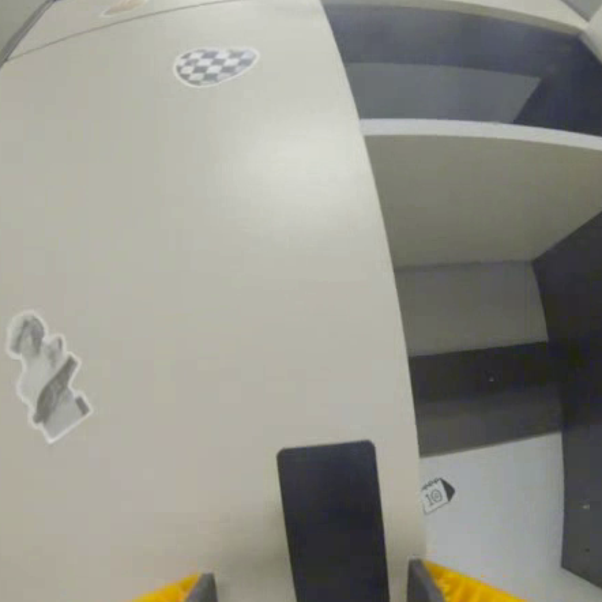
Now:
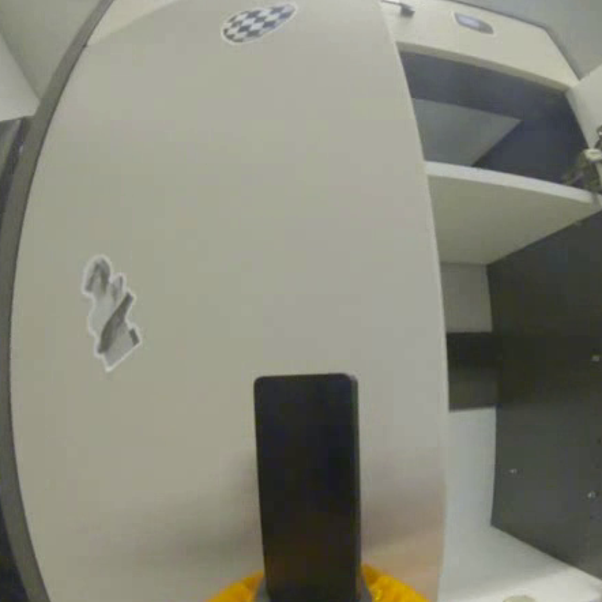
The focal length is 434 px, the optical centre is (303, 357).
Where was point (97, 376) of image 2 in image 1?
[36, 447]
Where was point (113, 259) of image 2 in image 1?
[47, 318]
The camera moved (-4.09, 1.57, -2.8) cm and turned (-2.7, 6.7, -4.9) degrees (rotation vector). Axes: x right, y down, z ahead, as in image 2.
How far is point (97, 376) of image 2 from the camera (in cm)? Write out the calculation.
Match in image 1: (36, 447)
Lens distortion: too large to triangulate
Depth by eye: about 16.3 cm
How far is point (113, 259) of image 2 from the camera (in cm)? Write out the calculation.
Match in image 1: (47, 318)
Lens distortion: too large to triangulate
Depth by eye: about 16.7 cm
